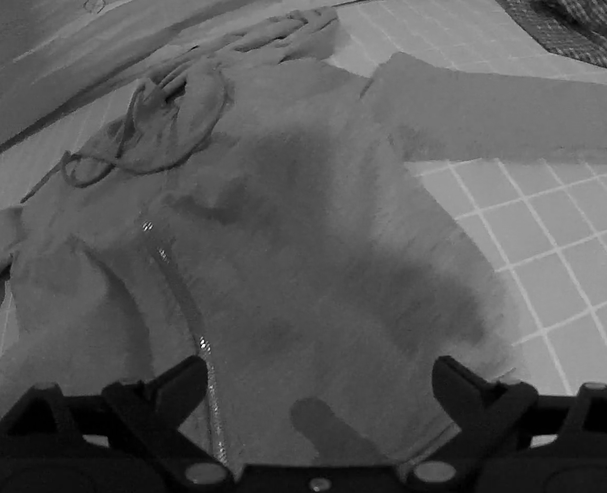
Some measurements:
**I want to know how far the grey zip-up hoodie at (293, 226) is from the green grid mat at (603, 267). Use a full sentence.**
From the grey zip-up hoodie at (293, 226) to the green grid mat at (603, 267) it is 19.6 cm.

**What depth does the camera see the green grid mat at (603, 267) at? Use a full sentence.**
The estimated depth of the green grid mat at (603, 267) from the camera is 18.9 cm.

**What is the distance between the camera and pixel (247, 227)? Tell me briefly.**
The distance from the camera to pixel (247, 227) is 23.7 cm.

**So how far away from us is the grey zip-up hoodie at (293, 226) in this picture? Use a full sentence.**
The grey zip-up hoodie at (293, 226) lies at roughly 22.8 cm from the camera.

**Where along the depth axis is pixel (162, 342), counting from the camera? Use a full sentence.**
From the look of it, pixel (162, 342) is 21.5 cm from the camera.

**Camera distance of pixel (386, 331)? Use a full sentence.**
Relative to the camera, pixel (386, 331) sits at a depth of 18.1 cm.

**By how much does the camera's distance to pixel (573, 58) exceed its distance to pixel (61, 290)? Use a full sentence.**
Pixel (573, 58) is farther from the camera than pixel (61, 290) by 8.3 cm.

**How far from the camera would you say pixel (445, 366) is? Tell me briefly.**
The scene depth at pixel (445, 366) is 10.8 cm.

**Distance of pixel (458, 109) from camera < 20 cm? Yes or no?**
no

